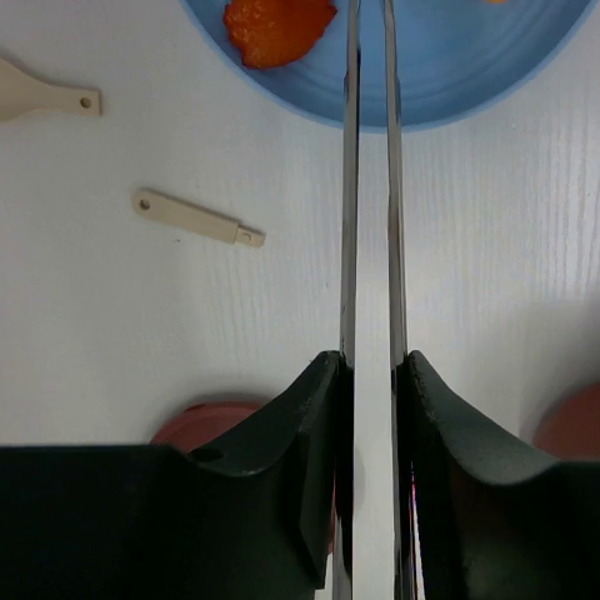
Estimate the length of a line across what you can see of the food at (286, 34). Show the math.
Actual span ≈ 4.1 cm
Opposite edges: (229, 34), (321, 34)
Span in the image = 321 − 229 = 92 px
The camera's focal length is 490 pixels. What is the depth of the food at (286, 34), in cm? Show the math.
Distance from the camera = focal length × actual span / span in the image = 490 × 4.1 / 92 = 21.8 cm
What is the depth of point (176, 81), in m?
0.244
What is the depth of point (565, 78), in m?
0.238
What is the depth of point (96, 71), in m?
0.244
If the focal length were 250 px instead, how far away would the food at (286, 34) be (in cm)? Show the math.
Distance from the camera = focal length × actual span / span in the image = 250 × 4.1 / 92 = 11.1 cm
